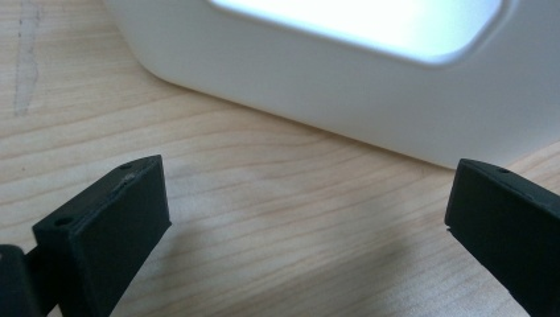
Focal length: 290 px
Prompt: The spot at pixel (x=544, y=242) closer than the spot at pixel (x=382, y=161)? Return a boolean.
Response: True

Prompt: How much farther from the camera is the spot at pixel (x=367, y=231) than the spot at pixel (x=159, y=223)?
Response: Around 2.6cm, I think.

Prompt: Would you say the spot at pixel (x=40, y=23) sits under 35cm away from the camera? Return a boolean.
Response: True

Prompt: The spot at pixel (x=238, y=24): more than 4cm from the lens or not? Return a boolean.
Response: True

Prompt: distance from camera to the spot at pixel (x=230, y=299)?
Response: The spot at pixel (x=230, y=299) sits about 9.5cm away.

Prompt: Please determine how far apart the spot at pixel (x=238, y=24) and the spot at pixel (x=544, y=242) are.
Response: Roughly 9.5cm.

